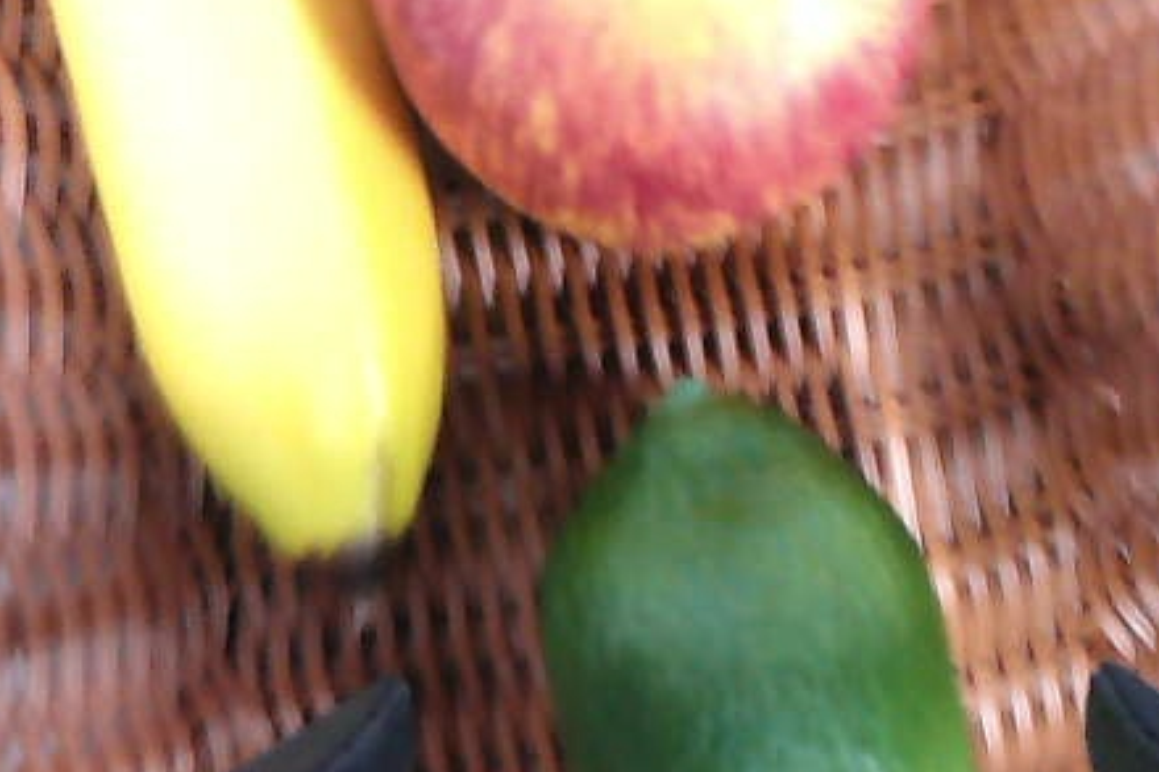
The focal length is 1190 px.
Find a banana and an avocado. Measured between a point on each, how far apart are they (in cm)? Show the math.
Banana: pixel (238, 154), depth ≈ 14.6 cm
Avocado: pixel (767, 736), depth ≈ 13.3 cm
Offset in the image plane ≈ 9.3 cm
Depth offset = 14.6 − 13.3 = 1.3 cm
Distance = √(offset in the image plane² + depth offset²) = √(9.3² + 1.3²) = 9.4 cm
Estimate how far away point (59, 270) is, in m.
0.166
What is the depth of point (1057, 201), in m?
0.186
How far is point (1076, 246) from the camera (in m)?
0.184
